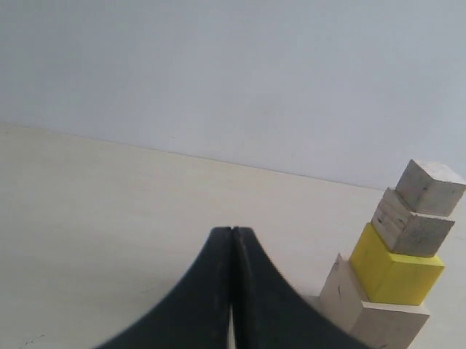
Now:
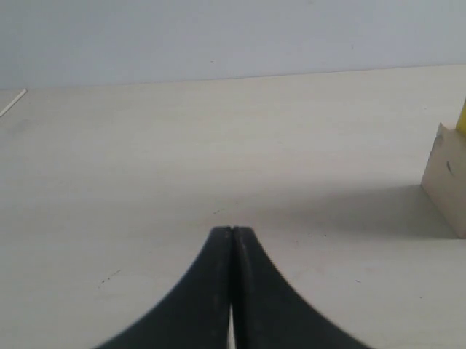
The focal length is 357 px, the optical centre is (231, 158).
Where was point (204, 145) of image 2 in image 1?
[148, 220]
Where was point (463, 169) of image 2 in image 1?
[347, 296]
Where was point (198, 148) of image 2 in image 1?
[142, 222]
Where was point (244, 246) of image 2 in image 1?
on the gripper
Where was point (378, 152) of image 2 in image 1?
[293, 258]
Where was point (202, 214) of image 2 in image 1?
[131, 291]
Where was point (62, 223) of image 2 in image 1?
out of view
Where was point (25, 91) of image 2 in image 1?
out of view
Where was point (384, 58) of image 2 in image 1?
[316, 171]
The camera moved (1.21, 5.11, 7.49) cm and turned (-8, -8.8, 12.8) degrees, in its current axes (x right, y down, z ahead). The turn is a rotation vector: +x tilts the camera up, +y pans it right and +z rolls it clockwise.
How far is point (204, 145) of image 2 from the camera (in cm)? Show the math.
Match in image 1: (148, 220)
Lens distortion: small
Without the rotation = (148, 220) rotated by (8, 8.8, -12.8) degrees = (214, 179)
Disparity in y = 179 - 145 = 34 px
Pixels from centre = 179 - 158 = 21 px
Depth = (focal length · move down - pixels from centre · move ahead) / disparity = (357 · 5.11 - 21 · 7.49) / 34 = (1824.27 - 157.29) / 34 = 1666.98 / 34 = 49.0 cm
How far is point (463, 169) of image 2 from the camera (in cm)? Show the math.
Match in image 1: (347, 296)
Lens distortion: small
Without the rotation = (347, 296) rotated by (8, 8.8, -12.8) degrees = (429, 213)
Disparity in y = 213 - 169 = 44 px
Pixels from centre = 213 - 158 = 55 px
Depth = (focal length · move down - pixels from centre · move ahead) / disparity = (357 · 5.11 - 55 · 7.49) / 44 = (1824.27 - 411.95) / 44 = 1412.32 / 44 = 32.1 cm
